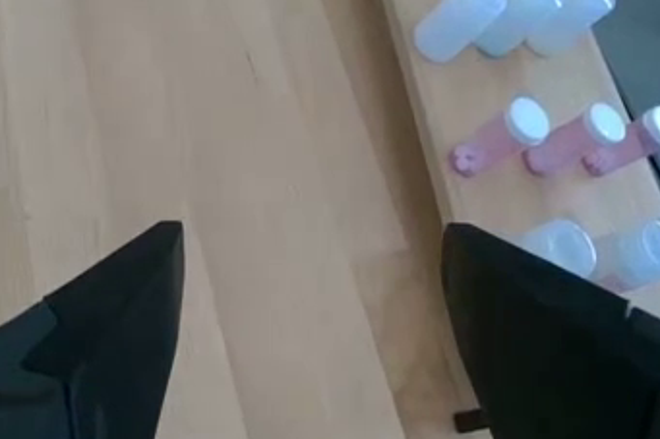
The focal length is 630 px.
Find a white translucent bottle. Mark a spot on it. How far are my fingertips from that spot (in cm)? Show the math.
Where the fingertips would meet: pixel (319, 251), depth ≈ 10.9 cm
White translucent bottle: pixel (455, 22), depth ≈ 40.8 cm
Forward = object depth - fingertip depth = 40.8 - 10.9 = 29.9 cm
Right of the fingertips ≈ 11.8 cm
Down from the fingertips ≈ -9.8 cm
Straight-line distance = √(forward² + right² + down²) = √(29.9² + 11.8² + (-9.8)²) = 33.6 cm
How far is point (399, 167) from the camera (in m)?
0.449
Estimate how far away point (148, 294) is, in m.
0.081
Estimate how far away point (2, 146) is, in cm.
35.4
